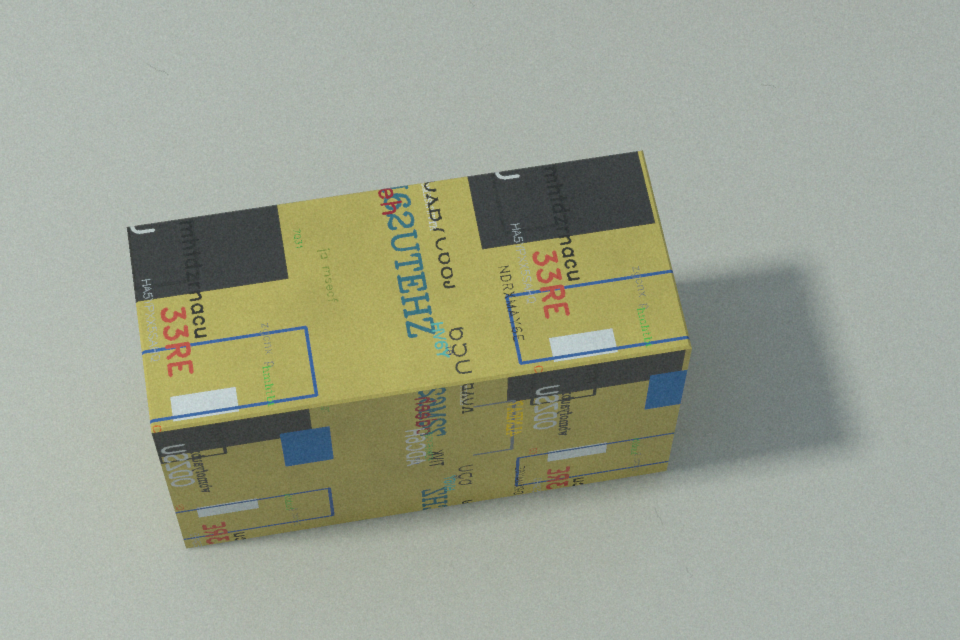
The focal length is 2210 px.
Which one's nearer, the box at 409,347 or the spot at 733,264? box at 409,347
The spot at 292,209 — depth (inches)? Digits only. 25.8
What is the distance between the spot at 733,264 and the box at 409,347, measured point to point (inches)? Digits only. 6.3
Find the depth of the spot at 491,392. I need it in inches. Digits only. 25.2
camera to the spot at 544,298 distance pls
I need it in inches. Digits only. 25.3
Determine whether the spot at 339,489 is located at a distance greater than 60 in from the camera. nope
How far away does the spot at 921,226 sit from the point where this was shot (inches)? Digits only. 29.9
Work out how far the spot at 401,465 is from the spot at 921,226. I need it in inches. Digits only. 8.2
